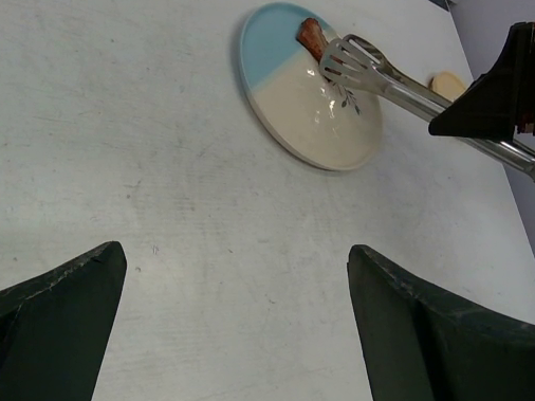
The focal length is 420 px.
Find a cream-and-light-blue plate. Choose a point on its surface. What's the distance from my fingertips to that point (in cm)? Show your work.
Where the fingertips would meet: at (234, 253), depth: about 14.9 cm
Cream-and-light-blue plate: at (328, 125), depth: about 46.3 cm
Ahead = object depth - fingertip depth = 46.3 - 14.9 = 31.4 cm
Right of the fingertips: about 9.4 cm
Down from the fingertips: about -10.7 cm
Distance = sqrt(ahead^2 + right^2 + down^2) = sqrt(31.4^2 + 9.4^2 + (-10.7)^2) = 34.5 cm
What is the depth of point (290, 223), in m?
0.396
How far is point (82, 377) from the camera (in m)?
0.115
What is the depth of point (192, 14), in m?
0.409
